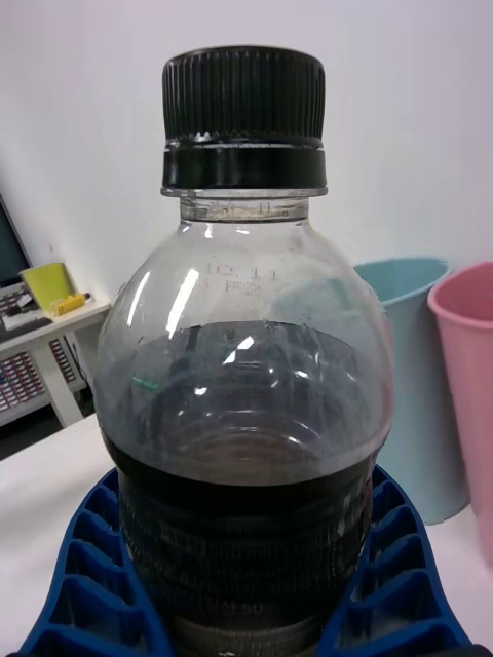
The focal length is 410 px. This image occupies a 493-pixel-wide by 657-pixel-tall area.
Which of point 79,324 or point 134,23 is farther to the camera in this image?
point 79,324

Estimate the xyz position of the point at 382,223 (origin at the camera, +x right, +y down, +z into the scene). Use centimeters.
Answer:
(15.6, -12.0, 44.7)

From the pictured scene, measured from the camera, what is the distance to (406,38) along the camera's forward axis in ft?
1.155

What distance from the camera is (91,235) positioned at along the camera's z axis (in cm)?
142.3

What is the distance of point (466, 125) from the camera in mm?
341

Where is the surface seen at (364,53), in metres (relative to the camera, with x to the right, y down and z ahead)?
(0.118, -0.270, 0.388)

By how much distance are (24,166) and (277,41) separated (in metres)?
1.814

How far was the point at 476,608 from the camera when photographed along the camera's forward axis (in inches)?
11.42

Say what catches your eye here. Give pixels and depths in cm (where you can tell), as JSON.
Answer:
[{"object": "pink bin", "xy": [468, 400], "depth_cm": 25.7}, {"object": "bottle", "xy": [247, 411]}, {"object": "light blue bin", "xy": [416, 379], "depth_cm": 32.2}]

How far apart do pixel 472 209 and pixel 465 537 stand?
0.290 m

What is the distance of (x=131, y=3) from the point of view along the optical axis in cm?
66.8

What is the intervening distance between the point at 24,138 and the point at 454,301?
1.870 metres

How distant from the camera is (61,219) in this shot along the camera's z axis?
170.0 centimetres

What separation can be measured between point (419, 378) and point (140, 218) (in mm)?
856

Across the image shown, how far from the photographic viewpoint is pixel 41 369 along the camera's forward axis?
1.596 m

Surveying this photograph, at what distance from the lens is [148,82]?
0.726 metres

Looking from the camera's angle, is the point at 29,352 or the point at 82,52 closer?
the point at 82,52
